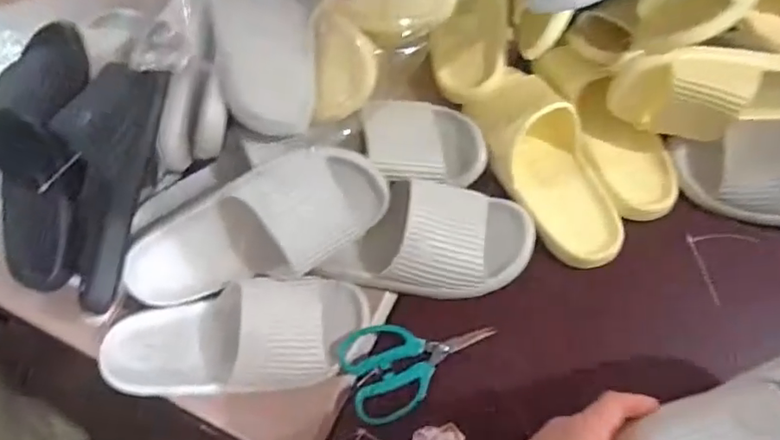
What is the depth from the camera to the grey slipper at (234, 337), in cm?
52.2
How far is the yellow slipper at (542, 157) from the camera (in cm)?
59.1
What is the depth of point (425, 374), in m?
0.536
